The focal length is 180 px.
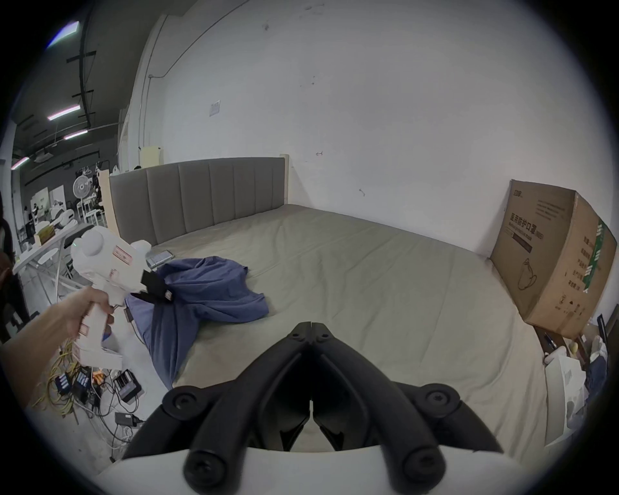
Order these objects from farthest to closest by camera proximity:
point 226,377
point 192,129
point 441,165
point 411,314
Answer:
point 192,129 → point 441,165 → point 411,314 → point 226,377

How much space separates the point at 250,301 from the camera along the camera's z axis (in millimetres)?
405

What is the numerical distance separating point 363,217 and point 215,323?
107.2cm

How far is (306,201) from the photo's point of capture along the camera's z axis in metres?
1.369

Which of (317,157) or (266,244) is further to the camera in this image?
(317,157)

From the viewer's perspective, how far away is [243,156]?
1.547 meters

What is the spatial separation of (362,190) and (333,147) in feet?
1.168

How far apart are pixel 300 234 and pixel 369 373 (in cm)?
78.8

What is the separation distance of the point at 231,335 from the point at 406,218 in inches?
42.90

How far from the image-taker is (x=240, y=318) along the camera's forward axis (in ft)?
1.202

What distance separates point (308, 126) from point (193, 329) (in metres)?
1.350

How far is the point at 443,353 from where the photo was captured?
0.952 ft

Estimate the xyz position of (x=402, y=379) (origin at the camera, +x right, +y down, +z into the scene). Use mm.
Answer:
(172, 243, 252)

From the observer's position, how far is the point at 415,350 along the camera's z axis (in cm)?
30.8

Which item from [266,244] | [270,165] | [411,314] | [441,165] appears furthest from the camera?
[270,165]

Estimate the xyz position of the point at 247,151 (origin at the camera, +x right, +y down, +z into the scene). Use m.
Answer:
(-0.573, -0.896, 1.504)

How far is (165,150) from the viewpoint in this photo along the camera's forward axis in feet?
8.627

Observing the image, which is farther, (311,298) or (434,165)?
(434,165)

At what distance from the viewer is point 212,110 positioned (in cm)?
157.1

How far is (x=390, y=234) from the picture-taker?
92.0 centimetres

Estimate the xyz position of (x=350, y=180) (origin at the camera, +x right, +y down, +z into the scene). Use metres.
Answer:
(0.274, -0.441, 1.136)

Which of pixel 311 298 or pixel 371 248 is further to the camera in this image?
pixel 371 248

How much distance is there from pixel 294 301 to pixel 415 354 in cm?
31.0
